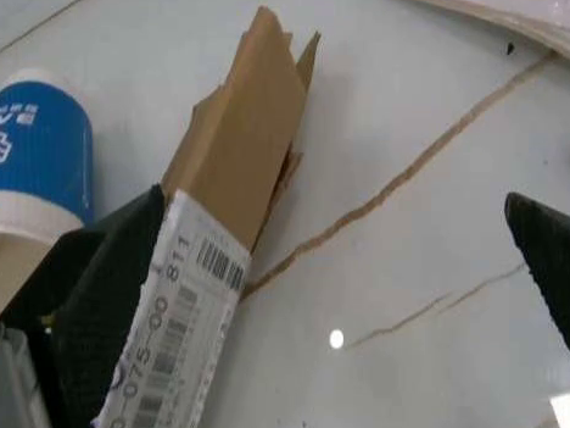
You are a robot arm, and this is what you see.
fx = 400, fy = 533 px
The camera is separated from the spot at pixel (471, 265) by 168 millimetres.
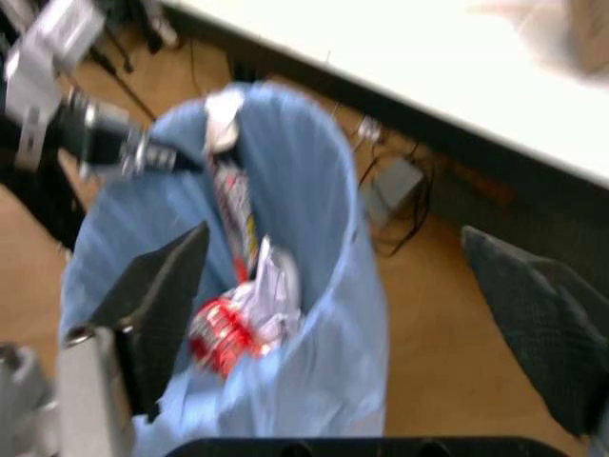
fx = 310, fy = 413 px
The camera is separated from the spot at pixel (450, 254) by 1105 millimetres.
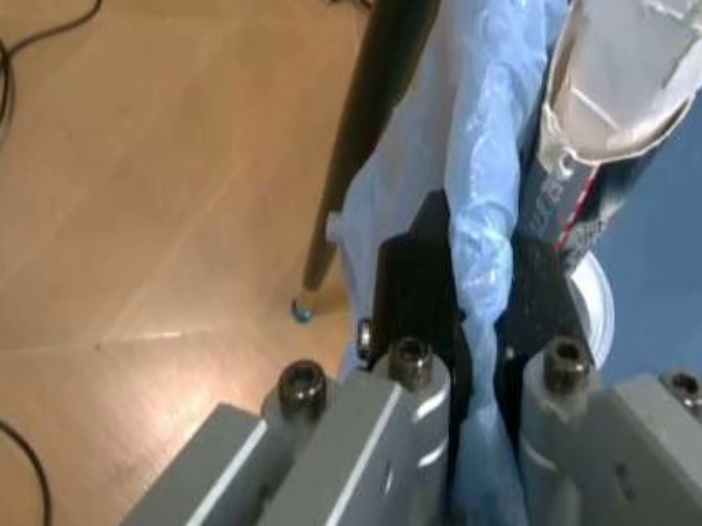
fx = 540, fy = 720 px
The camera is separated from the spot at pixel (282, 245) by 867 millimetres.
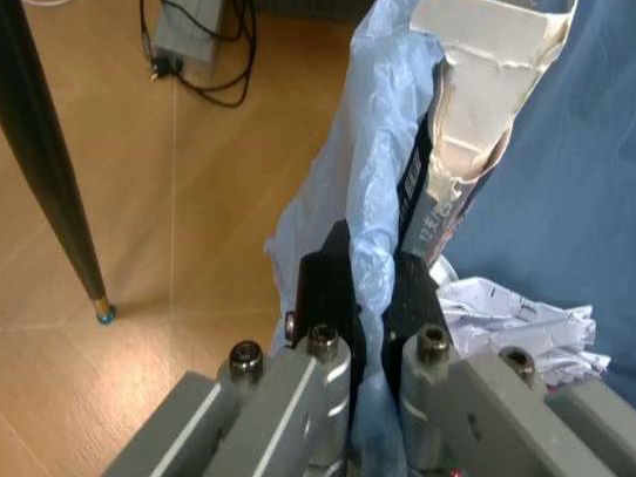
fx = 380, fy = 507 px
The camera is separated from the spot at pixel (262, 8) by 1020 millimetres.
